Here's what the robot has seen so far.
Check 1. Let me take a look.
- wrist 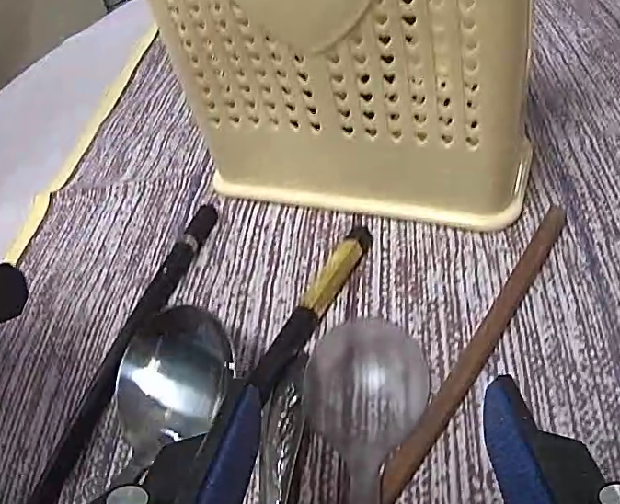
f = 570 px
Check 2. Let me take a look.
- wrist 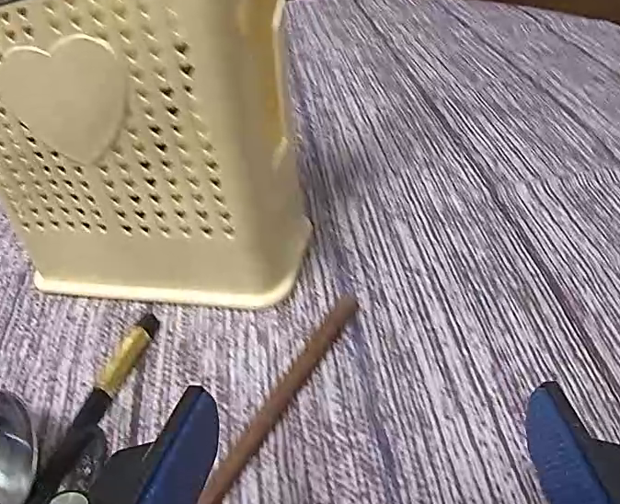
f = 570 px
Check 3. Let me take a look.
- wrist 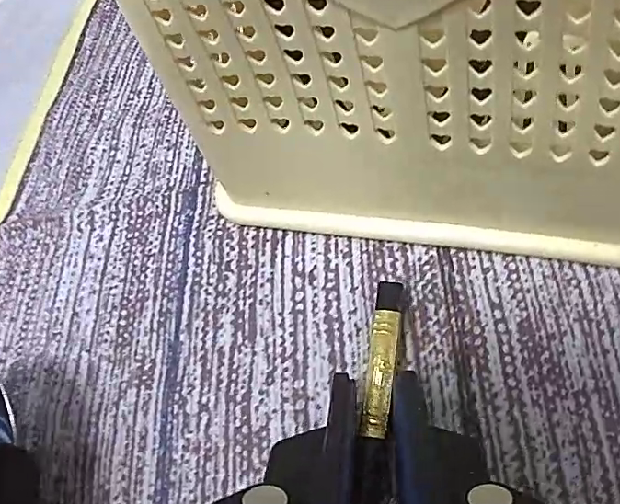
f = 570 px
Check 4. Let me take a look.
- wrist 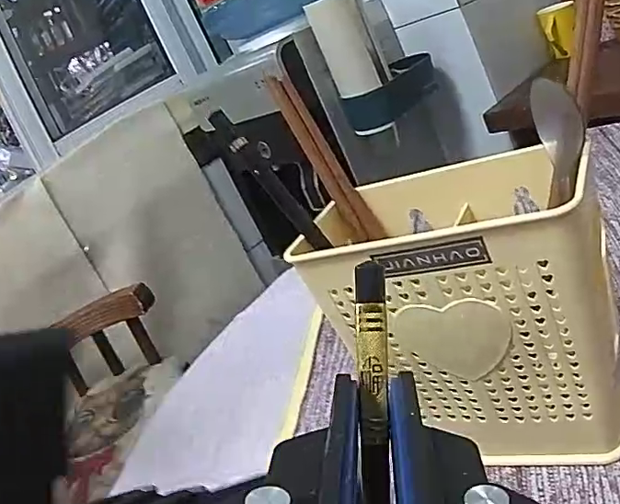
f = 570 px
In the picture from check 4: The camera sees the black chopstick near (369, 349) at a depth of 0.12 m.
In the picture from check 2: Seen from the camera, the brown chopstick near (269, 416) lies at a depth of 0.19 m.
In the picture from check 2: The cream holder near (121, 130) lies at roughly 0.19 m from the camera.
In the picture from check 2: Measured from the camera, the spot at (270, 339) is 0.22 m away.
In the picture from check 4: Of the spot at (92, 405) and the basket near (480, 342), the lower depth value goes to the basket near (480, 342).
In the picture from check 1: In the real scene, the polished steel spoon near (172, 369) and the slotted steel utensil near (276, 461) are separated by 0.04 m, point to point.
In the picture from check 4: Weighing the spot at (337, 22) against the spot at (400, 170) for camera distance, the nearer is the spot at (337, 22).
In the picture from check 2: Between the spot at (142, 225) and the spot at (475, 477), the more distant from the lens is the spot at (142, 225).
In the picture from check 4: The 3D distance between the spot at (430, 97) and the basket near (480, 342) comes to 0.90 m.
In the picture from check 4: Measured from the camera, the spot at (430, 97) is 1.06 m away.
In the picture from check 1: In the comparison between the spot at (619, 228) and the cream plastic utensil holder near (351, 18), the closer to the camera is the cream plastic utensil holder near (351, 18).
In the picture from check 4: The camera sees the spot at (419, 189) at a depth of 0.30 m.
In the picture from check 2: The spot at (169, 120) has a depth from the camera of 0.18 m.
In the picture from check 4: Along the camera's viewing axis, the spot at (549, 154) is 0.23 m out.
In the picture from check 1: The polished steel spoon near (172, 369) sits 0.16 m from the camera.
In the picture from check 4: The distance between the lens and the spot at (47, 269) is 0.97 m.
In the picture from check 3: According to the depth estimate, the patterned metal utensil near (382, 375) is 0.12 m from the camera.
